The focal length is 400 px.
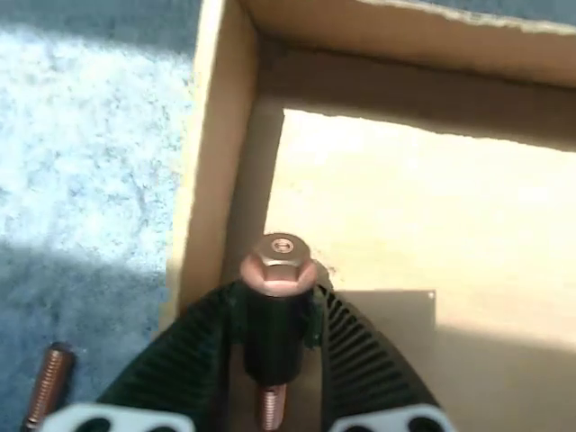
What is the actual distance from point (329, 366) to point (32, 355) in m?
0.124

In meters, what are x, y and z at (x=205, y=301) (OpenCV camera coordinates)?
(-0.025, 0.023, 0.110)

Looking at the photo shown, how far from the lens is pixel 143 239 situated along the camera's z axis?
146 mm

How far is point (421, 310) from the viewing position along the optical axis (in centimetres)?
15.2

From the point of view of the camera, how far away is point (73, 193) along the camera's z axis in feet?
0.470

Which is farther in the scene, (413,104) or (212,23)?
(413,104)

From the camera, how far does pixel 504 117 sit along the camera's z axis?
14.2 centimetres

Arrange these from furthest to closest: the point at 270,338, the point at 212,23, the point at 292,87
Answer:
the point at 292,87 > the point at 270,338 > the point at 212,23

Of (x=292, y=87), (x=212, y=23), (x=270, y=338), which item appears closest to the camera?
(x=212, y=23)

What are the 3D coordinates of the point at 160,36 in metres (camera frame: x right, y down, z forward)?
(-0.046, -0.061, 0.137)

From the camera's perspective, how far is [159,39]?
13.7 centimetres

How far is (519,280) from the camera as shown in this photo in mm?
151

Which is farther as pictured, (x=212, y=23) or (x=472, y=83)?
(x=472, y=83)

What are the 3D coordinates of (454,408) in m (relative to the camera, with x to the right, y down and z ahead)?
(0.060, 0.075, 0.159)

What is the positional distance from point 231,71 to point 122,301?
94mm

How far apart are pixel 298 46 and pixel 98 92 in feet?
0.229

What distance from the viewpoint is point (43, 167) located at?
0.142 m

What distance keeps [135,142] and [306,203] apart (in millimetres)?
63

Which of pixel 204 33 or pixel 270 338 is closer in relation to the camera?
pixel 204 33

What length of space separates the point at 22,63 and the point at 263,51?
82mm

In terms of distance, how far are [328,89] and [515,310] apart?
0.350 ft

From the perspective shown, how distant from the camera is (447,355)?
6.10 inches

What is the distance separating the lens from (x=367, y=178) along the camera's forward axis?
0.144 meters
